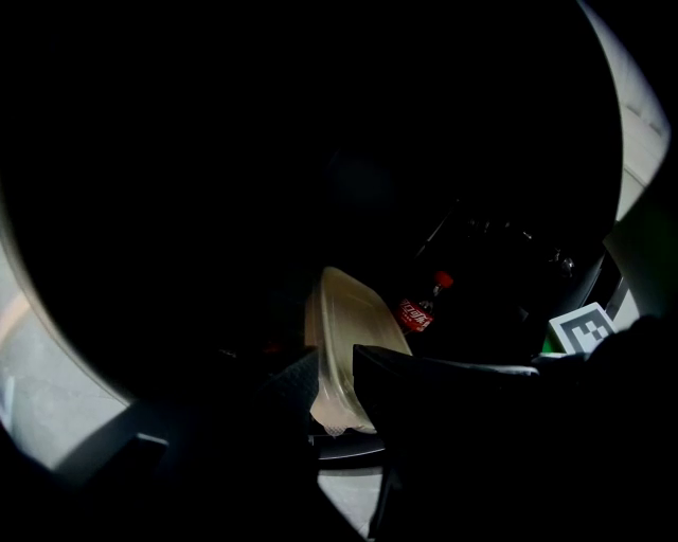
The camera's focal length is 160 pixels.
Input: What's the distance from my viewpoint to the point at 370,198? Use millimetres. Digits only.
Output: 309
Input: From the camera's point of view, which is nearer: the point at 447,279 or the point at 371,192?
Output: point at 447,279
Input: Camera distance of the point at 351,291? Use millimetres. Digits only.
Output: 183
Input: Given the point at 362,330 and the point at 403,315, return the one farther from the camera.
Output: point at 403,315
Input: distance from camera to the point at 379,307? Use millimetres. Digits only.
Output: 198
